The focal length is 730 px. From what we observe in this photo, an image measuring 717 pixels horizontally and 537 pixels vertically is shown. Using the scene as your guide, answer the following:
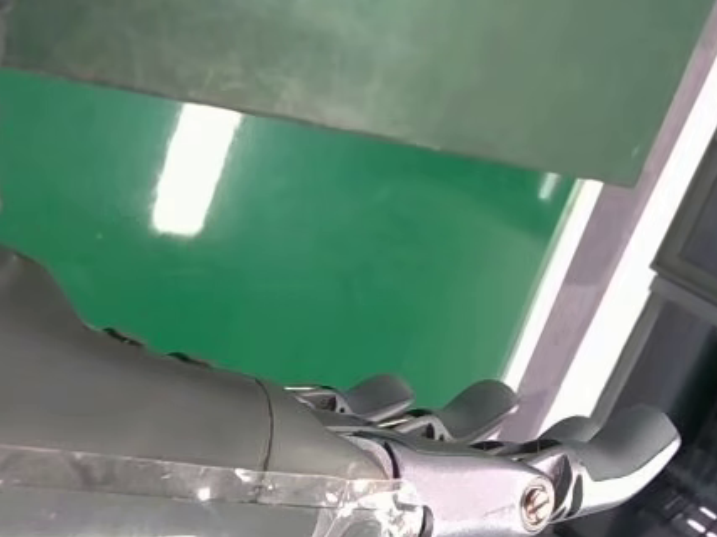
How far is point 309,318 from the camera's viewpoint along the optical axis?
543 millimetres

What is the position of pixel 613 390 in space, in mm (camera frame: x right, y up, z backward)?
(970, -463, -2639)

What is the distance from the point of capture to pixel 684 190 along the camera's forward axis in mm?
2378

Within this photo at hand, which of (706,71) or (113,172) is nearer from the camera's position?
(113,172)

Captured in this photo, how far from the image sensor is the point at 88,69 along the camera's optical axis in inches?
12.36

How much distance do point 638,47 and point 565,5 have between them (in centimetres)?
12.5

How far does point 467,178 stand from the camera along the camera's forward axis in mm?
595

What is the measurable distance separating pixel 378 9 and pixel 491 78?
11.8 cm

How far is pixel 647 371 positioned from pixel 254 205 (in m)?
2.45

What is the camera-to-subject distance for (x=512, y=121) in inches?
20.44

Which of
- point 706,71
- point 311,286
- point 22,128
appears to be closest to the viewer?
point 22,128

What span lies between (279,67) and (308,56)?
0.057 ft

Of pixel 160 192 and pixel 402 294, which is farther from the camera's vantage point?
pixel 402 294

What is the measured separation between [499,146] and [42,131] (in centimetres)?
29.6

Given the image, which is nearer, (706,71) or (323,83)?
(323,83)

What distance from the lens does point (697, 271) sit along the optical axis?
2440mm

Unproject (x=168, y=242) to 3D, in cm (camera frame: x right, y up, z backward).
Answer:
(-10.4, 1.5, -43.4)

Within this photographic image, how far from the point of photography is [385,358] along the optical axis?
2.085 ft

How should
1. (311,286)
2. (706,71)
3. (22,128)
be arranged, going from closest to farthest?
(22,128) < (311,286) < (706,71)

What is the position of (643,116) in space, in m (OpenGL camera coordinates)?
(0.268, 0.144, -0.646)

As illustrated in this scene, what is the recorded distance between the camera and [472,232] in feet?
2.09

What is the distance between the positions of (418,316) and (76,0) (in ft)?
1.33

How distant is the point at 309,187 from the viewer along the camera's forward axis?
0.48 metres
